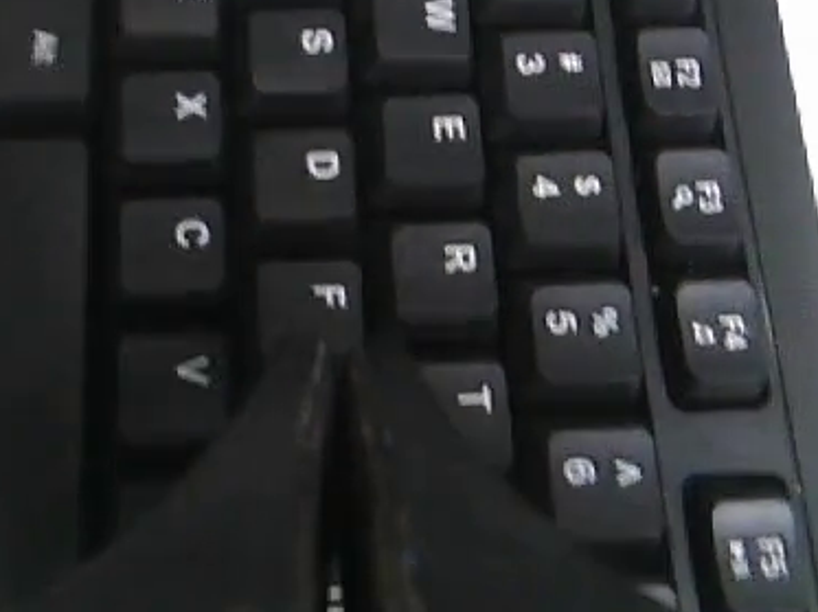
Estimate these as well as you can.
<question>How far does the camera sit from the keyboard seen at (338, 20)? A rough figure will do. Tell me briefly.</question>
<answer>16 centimeters.</answer>
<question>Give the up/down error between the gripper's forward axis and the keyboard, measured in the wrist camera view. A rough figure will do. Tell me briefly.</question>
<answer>Estimate: 4 centimeters up.</answer>
